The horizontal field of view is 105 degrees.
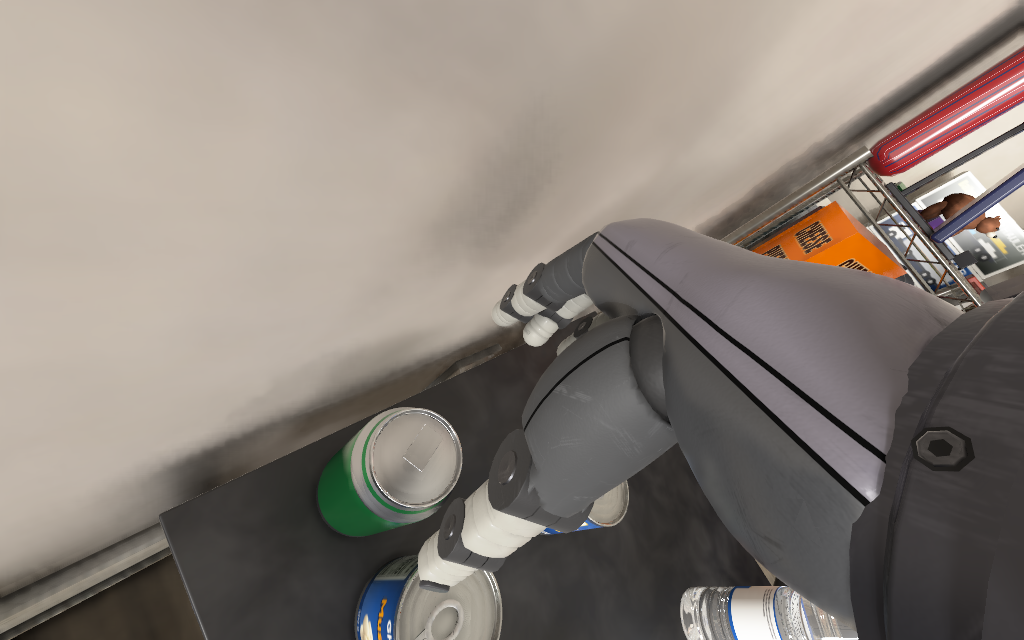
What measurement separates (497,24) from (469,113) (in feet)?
0.086

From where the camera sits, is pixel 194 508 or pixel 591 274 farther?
pixel 194 508

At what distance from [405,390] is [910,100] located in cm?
88.7

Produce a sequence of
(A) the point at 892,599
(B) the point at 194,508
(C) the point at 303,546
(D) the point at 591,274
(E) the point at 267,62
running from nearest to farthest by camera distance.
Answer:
1. (A) the point at 892,599
2. (E) the point at 267,62
3. (D) the point at 591,274
4. (B) the point at 194,508
5. (C) the point at 303,546

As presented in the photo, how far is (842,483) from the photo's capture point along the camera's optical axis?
1.64 inches

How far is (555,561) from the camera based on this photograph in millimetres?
371

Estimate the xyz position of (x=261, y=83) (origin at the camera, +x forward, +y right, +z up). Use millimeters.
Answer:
(79, -51, 48)

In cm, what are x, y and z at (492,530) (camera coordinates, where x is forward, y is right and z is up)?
(10.2, -0.5, -5.5)

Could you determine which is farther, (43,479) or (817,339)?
(43,479)

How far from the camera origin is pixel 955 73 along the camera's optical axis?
61.5 cm

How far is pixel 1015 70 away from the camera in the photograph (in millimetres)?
399

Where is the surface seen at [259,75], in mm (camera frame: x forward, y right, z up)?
(78, -50, 48)

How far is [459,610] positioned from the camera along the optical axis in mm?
234

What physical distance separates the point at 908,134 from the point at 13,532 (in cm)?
85.5

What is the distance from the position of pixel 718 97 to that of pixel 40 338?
0.286 meters

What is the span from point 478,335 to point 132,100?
0.381 meters

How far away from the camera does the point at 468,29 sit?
0.306ft

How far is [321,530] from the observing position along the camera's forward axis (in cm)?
28.2

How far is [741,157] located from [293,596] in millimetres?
489

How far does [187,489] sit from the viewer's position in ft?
1.182

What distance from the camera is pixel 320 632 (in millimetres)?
256

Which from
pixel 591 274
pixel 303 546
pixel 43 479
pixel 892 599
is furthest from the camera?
pixel 303 546

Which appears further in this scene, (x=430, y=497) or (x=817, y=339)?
(x=430, y=497)
